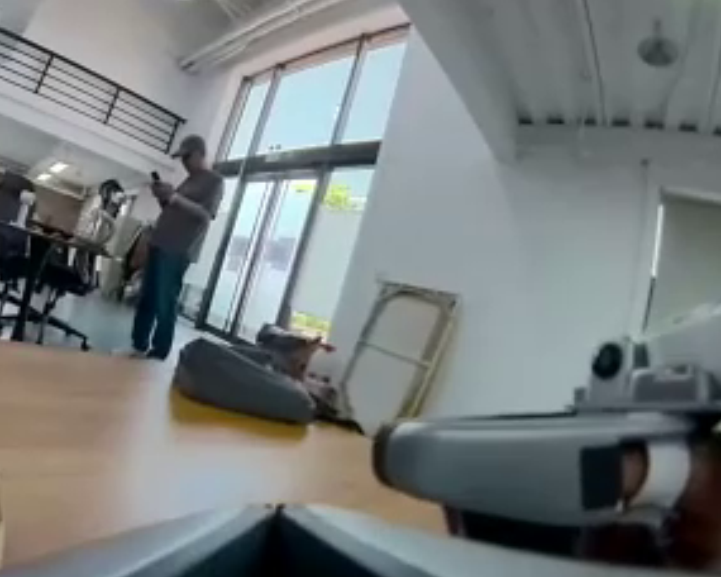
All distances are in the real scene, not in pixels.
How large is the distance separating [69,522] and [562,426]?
1.241ft

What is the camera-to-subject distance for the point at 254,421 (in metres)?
0.74

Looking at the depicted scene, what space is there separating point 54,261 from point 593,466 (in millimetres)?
2764

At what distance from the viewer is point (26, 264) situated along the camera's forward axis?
6.478ft

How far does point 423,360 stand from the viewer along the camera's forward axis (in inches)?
113.68

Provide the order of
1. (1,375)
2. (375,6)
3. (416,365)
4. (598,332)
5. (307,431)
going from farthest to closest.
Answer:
1. (375,6)
2. (416,365)
3. (598,332)
4. (307,431)
5. (1,375)

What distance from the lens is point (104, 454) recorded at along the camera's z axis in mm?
379

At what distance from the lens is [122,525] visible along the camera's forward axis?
0.900 ft

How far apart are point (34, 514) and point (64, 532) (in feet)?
0.12

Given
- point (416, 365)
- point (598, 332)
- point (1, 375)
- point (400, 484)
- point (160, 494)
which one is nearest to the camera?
point (400, 484)

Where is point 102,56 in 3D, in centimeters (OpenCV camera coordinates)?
(-388.6, -387.0, 472.5)

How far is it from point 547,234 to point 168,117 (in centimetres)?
618.1

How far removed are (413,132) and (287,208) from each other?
193.7 centimetres

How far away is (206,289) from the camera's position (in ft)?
16.87

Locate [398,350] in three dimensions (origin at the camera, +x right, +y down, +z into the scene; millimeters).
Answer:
(308, 488, 3062)

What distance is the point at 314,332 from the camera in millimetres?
4112

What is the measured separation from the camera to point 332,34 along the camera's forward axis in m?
4.76

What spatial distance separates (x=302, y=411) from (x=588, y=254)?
2.55 meters

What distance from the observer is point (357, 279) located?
11.681ft

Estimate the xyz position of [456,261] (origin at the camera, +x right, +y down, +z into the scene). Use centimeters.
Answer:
(76.7, -21.3, 311.5)

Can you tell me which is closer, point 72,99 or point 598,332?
point 598,332

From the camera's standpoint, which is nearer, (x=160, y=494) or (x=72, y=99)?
(x=160, y=494)

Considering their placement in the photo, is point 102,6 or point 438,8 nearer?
point 438,8
